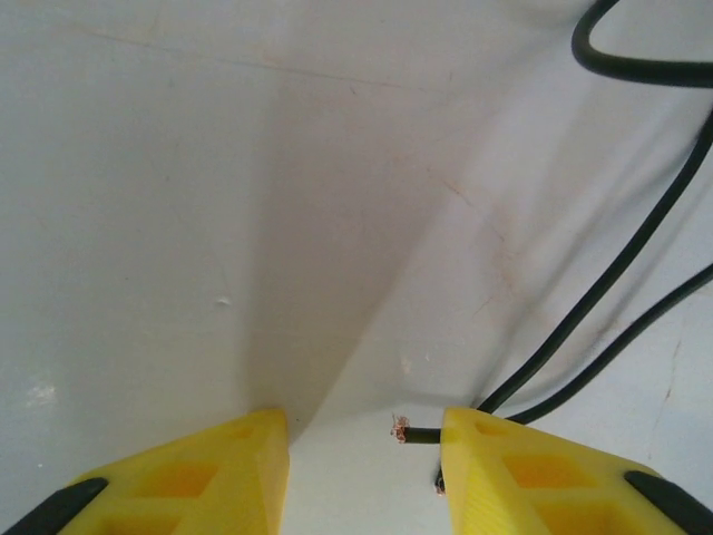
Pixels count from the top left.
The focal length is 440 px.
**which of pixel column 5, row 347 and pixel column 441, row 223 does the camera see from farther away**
pixel column 441, row 223

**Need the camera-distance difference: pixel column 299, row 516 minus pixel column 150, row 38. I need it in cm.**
3.3 cm

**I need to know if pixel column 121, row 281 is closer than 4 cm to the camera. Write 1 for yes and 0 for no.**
0

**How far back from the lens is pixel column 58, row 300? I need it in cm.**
7.1 cm

